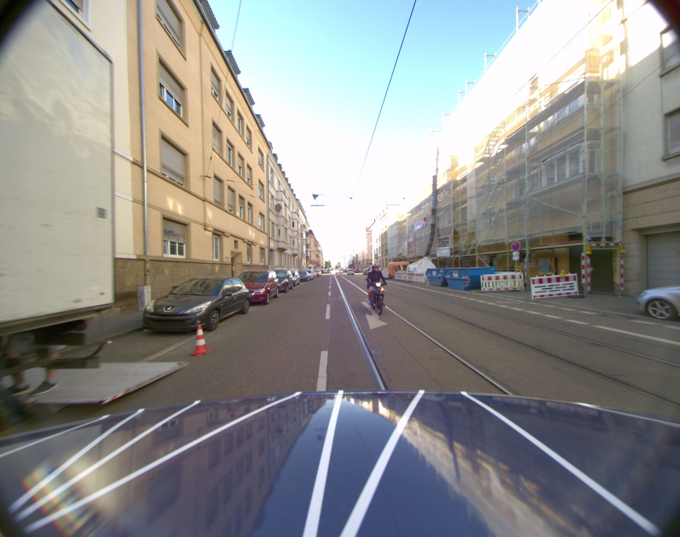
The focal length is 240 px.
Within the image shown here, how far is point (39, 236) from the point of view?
2.01 meters

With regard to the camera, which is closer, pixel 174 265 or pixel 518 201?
pixel 174 265

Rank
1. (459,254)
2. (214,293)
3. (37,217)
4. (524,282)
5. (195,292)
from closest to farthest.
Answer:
(37,217) < (195,292) < (214,293) < (524,282) < (459,254)

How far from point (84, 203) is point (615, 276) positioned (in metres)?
17.3

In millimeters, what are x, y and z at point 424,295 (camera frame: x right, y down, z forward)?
(4875, 1412, 13974)

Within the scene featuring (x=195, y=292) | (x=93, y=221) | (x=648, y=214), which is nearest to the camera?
(x=93, y=221)

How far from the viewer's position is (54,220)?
83.2 inches

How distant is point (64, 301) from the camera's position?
2210 mm

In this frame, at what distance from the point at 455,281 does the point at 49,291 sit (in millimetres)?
18465

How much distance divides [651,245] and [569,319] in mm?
7070

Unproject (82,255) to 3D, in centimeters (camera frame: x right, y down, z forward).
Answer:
(-257, -15, 237)

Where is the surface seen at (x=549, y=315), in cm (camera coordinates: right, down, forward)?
(692, 148, 793)

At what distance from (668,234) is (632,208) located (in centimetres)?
154

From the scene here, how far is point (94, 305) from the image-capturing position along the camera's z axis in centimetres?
250

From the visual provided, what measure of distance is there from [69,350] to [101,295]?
2.01 ft

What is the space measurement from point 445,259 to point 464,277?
12251 mm

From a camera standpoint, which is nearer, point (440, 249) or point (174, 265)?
point (174, 265)

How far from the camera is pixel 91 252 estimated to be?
246 centimetres

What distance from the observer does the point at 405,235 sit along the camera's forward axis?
138 feet

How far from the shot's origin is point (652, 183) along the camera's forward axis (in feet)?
30.9

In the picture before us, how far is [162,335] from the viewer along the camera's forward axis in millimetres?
5705

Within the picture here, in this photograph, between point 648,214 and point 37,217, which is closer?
point 37,217

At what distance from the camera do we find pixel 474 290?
15832 millimetres
